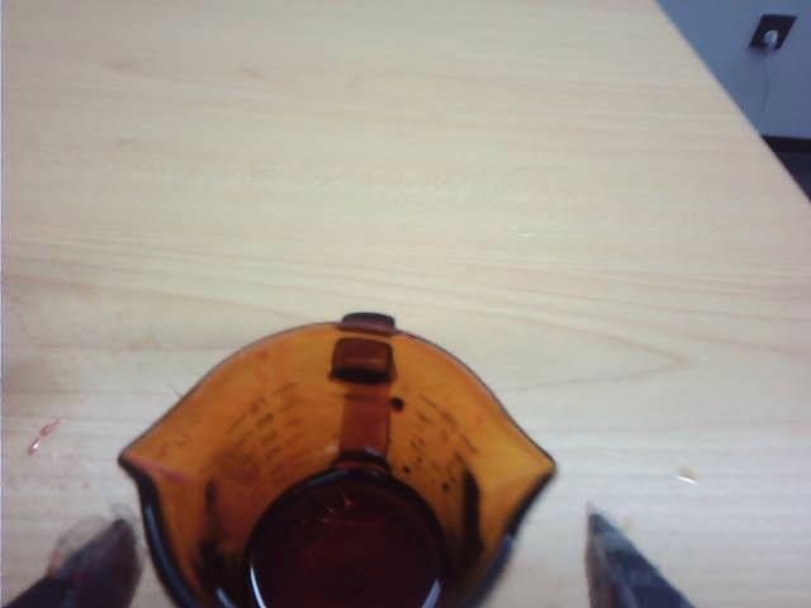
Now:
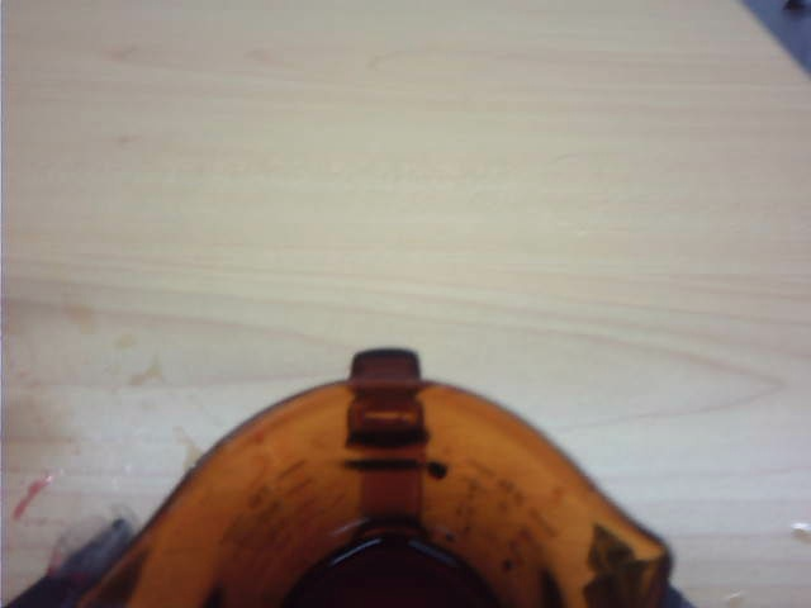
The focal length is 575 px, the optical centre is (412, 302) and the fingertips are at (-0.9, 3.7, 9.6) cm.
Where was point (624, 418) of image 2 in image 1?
[548, 384]
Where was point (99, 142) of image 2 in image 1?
[101, 144]
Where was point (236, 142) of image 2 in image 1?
[226, 147]
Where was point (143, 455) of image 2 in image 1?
[141, 405]
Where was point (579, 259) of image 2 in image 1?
[523, 255]
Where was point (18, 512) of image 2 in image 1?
[31, 449]
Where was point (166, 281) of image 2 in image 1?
[162, 265]
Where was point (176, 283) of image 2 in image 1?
[171, 266]
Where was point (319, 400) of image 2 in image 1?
[314, 333]
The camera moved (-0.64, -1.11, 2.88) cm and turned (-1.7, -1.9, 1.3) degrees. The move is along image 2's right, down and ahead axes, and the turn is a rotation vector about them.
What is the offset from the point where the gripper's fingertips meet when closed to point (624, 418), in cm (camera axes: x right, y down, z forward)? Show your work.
Match in image 1: (548, 384)
Lens distortion: small
Corrected for the turn = (548, 384) rotated by (1.7, 1.9, -1.3) degrees = (569, 364)
Disparity in x = 569 - 624 = -55 px
Pixels from centre = 569 - 412 = 157 px
Depth = (focal length * move right - pixels from centre * move ahead) / disparity = (575 * (-0.64) - 157 * 2.88) / (-55) = (-368 - 452.16) / (-55) = -820.16 / (-55) = 14.9 cm
Right of the camera = (x - centre x) * depth / focal length = (624 - 412) * 14.9 / 575 = 5.5 cm
Down from the camera = (y - centre y) * depth / focal length = (418 - 302) * 14.9 / 575 = 3.0 cm
Offset = (right, down, depth) - fingertips = (5.5, 3.0, 14.9) - (-0.9, 3.7, 9.6) = (6.4, -0.7, 5.3) cm
Would closing now pinch that exact spot? no
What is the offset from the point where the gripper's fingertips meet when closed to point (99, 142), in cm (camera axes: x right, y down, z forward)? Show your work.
Match in image 1: (101, 144)
Lens distortion: small
Corrected for the turn = (101, 144) rotated by (1.7, 1.9, -1.3) degrees = (119, 135)
Disparity in x = 119 - 99 = 20 px
Pixels from centre = 119 - 412 = -293 px
Depth = (focal length * move right - pixels from centre * move ahead) / disparity = (575 * (-0.64) - (-293) * 2.88) / 20 = (-368 - (-843.84)) / 20 = 475.84 / 20 = 23.8 cm
Right of the camera = (x - centre x) * depth / focal length = (99 - 412) * 23.8 / 575 = -13.0 cm
Down from the camera = (y - centre y) * depth / focal length = (142 - 302) * 23.8 / 575 = -6.6 cm
Offset = (right, down, depth) - fingertips = (-13.0, -6.6, 23.8) - (-0.9, 3.7, 9.6) = (-12.1, -10.3, 14.2) cm
Would closing now pinch that exact spot? no
